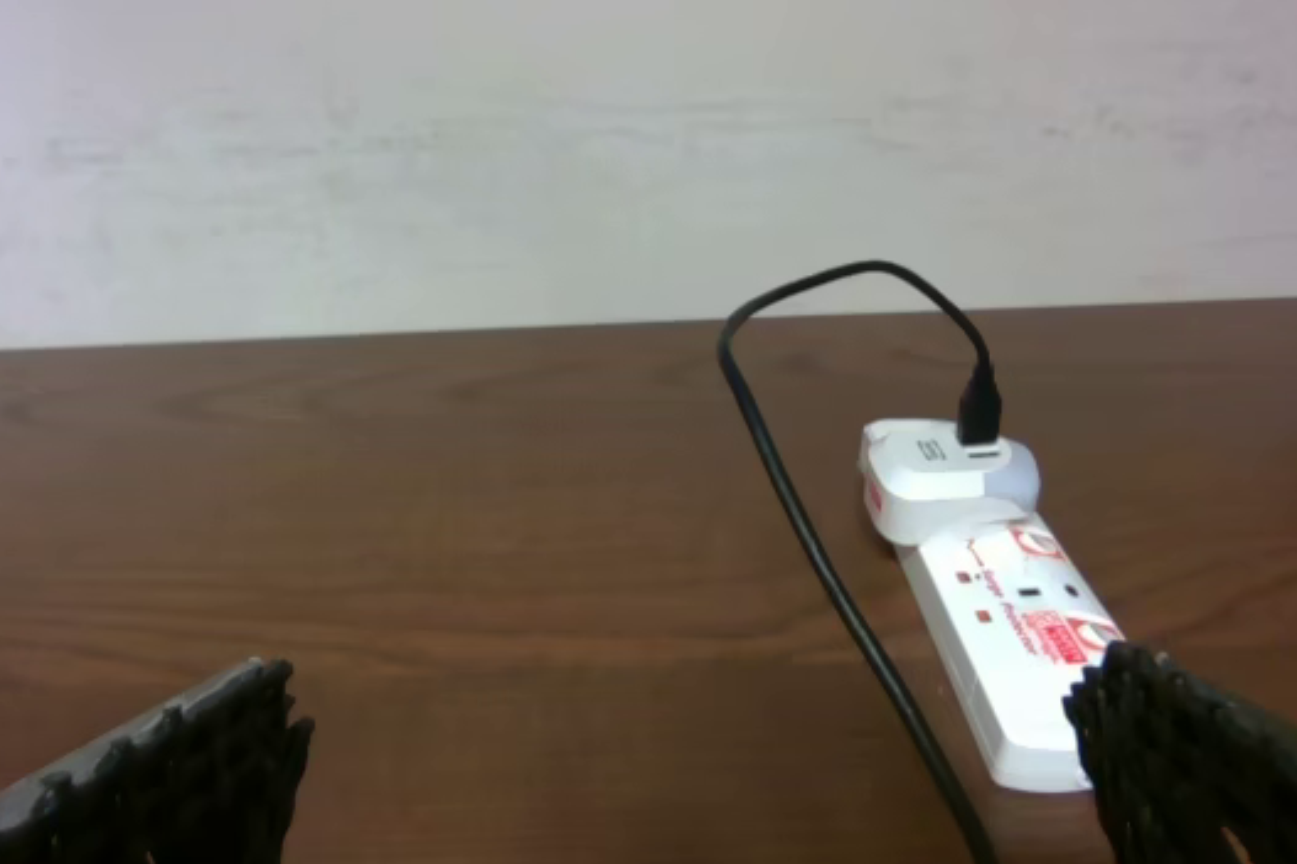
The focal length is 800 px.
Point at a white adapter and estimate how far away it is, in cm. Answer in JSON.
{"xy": [1022, 626], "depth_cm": 29.3}
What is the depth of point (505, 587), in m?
0.361
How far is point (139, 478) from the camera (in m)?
0.457
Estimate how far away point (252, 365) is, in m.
0.580
